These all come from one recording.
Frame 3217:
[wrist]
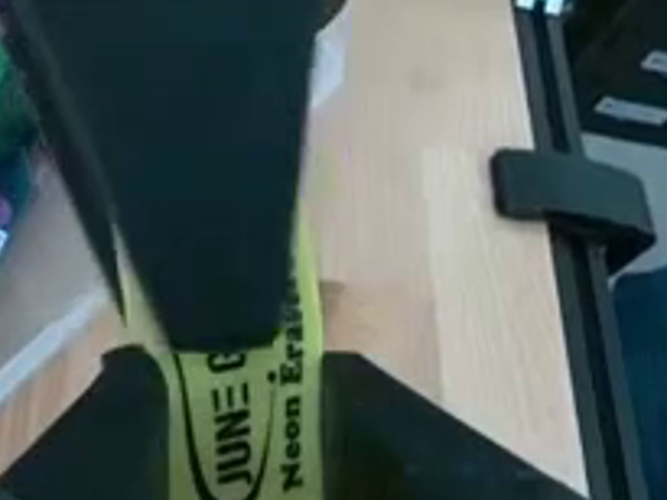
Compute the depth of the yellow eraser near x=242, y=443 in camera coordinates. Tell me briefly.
Roughly 0.100 metres.
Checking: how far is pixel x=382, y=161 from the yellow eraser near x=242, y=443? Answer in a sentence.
It's about 0.274 metres.
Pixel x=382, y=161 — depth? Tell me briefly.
Estimated at 0.368 metres.
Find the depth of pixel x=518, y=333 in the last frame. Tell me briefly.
0.350 metres.
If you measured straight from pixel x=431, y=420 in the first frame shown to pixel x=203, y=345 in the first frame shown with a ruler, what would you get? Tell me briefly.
approx 0.021 metres
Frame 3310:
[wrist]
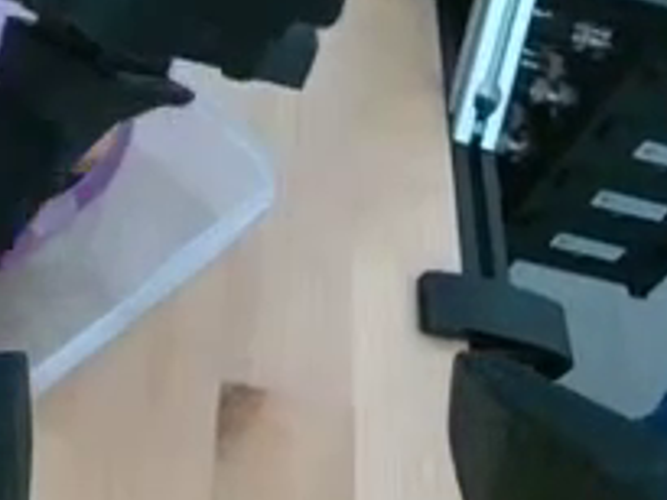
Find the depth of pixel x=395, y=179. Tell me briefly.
Looks like 0.439 metres.
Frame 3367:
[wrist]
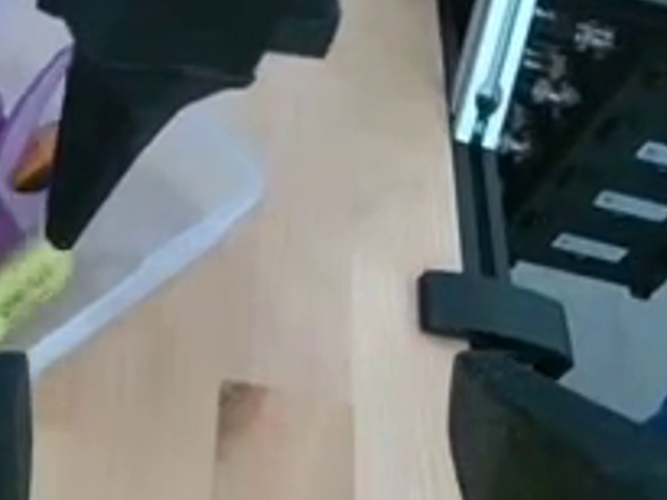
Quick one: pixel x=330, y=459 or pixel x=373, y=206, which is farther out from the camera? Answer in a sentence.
It's pixel x=373, y=206.
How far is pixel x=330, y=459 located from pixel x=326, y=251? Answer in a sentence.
That's roughly 0.086 metres.
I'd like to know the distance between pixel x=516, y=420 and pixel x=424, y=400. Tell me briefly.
approx 0.282 metres
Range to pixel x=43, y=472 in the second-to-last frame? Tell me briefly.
About 0.308 metres from the camera.
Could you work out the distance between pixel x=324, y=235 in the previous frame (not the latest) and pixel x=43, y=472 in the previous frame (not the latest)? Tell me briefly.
Just about 0.147 metres.
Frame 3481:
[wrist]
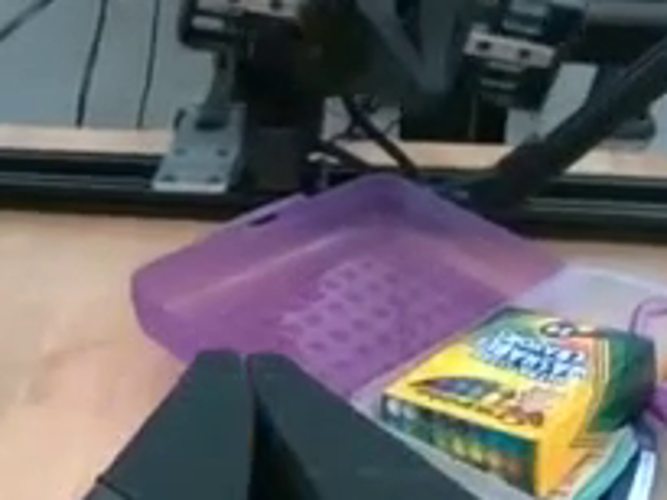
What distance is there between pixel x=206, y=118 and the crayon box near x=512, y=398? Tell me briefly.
Approximately 0.437 metres.
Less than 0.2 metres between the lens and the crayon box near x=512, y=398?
no
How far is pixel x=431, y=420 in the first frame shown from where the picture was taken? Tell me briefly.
Approximately 0.090 metres.
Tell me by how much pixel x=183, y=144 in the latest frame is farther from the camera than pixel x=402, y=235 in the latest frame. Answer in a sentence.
Depth difference is 0.119 metres.
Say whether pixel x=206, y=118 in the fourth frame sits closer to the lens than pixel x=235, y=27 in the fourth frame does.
no
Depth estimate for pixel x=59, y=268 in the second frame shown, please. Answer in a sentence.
The camera is 0.345 metres from pixel x=59, y=268 in the second frame shown.
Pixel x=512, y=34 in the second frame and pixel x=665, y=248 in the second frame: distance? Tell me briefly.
approx 0.265 metres
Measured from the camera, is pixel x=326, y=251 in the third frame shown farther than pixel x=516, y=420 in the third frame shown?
yes
